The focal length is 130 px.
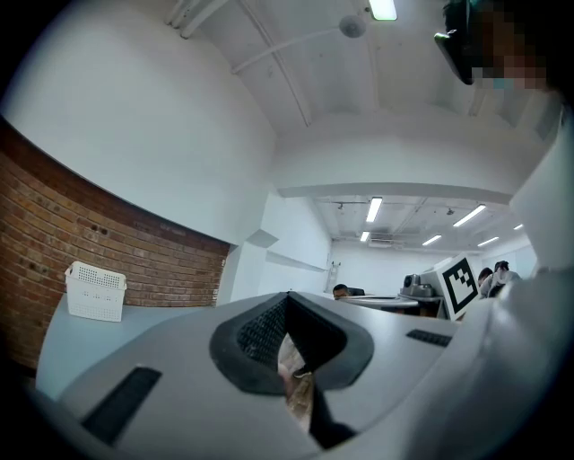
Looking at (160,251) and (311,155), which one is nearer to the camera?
(160,251)

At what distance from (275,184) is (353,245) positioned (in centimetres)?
555.8

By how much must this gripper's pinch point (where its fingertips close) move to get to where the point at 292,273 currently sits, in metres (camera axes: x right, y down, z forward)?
(0.132, 1.007, 2.827)

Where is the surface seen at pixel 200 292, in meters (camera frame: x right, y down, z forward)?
(-0.789, 0.606, 1.046)

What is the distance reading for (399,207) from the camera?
2.98m

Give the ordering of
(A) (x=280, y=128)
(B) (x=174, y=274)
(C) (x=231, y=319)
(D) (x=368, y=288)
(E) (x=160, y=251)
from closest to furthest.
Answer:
(C) (x=231, y=319) < (E) (x=160, y=251) < (B) (x=174, y=274) < (A) (x=280, y=128) < (D) (x=368, y=288)

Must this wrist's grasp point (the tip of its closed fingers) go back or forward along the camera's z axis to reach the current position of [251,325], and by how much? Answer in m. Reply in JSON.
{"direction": "back", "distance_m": 0.049}

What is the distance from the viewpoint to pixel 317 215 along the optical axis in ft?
12.42

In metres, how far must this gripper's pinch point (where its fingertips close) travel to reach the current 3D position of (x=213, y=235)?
1.13

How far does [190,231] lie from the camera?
3.224 feet

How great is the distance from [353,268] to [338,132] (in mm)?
5562

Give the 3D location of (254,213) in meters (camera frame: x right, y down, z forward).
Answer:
(-0.328, -0.133, 1.347)

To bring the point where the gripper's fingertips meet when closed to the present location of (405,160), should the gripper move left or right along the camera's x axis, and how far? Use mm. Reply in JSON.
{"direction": "right", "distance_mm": 1104}

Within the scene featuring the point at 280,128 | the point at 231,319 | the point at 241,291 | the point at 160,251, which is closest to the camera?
the point at 231,319

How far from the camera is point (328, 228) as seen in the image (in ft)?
16.87

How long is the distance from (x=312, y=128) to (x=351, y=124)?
20.33 inches

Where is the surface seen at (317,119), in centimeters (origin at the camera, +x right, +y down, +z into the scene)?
(45.2, -153.8, 163.2)

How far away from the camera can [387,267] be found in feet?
16.15

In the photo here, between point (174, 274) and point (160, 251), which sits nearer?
point (160, 251)

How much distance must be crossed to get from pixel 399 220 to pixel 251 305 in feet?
16.49

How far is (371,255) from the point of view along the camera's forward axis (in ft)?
17.55

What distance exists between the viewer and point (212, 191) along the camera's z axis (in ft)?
3.30

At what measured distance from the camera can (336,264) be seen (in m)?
5.79

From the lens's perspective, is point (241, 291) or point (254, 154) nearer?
point (241, 291)

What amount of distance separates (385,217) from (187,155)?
472.5 cm

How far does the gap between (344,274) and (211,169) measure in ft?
20.11

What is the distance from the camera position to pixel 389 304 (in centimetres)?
12.0
